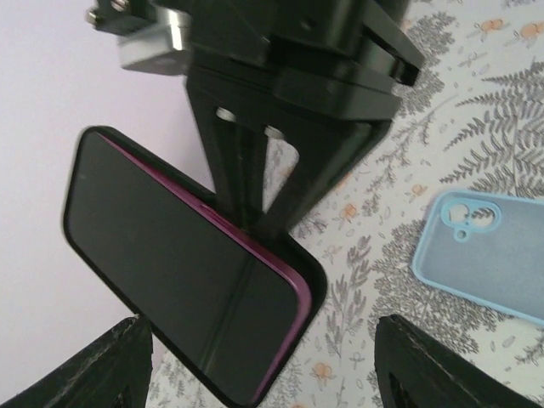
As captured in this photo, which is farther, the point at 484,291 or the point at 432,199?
the point at 432,199

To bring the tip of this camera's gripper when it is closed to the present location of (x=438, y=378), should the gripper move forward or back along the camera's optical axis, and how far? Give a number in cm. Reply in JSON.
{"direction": "back", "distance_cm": 3.2}

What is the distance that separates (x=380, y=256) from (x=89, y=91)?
0.324m

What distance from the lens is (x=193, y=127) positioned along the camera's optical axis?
0.453 meters

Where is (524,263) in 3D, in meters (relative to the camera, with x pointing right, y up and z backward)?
(0.165, -0.039, -0.247)

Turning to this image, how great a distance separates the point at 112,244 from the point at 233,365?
0.288ft

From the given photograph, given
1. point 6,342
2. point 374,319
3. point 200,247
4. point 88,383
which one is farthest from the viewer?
point 6,342

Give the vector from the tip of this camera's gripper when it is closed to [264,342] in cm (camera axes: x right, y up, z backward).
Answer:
(0.0, -2.3, -5.6)

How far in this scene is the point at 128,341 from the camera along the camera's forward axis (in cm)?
7.8

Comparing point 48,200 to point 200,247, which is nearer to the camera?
point 200,247

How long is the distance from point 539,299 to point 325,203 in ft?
0.638

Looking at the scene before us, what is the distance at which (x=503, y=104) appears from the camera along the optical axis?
0.980ft

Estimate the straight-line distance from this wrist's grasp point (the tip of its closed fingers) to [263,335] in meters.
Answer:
0.059

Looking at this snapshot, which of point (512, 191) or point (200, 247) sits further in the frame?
point (512, 191)

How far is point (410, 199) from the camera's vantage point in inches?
12.59

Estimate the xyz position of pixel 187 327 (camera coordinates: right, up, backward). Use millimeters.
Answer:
(-40, -58, -172)

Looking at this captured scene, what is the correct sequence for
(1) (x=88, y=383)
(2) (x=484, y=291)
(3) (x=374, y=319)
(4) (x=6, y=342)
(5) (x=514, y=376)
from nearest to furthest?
(1) (x=88, y=383) < (5) (x=514, y=376) < (2) (x=484, y=291) < (3) (x=374, y=319) < (4) (x=6, y=342)

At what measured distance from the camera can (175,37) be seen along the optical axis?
0.499 ft

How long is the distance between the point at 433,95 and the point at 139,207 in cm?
29.1

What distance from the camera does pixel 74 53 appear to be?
1.149ft

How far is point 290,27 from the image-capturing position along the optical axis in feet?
0.284

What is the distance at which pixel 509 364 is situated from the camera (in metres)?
0.234

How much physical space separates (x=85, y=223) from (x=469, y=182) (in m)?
0.276

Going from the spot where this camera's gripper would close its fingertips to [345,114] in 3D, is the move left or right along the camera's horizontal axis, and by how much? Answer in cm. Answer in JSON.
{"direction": "right", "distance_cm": 2.2}

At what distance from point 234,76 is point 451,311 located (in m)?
0.234

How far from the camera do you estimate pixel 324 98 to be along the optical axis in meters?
0.095

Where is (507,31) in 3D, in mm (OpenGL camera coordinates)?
(201, 148, -320)
